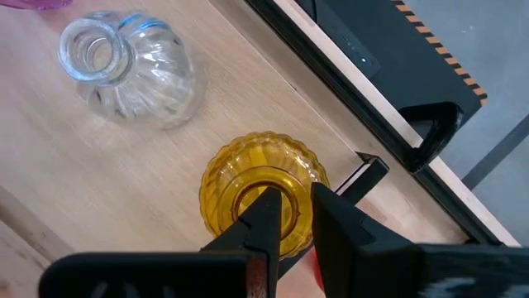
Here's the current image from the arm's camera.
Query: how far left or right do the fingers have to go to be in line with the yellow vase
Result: 0.012 m to the left.
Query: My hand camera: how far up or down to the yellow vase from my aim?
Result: 0.011 m up.
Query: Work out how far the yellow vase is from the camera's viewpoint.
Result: About 0.115 m.
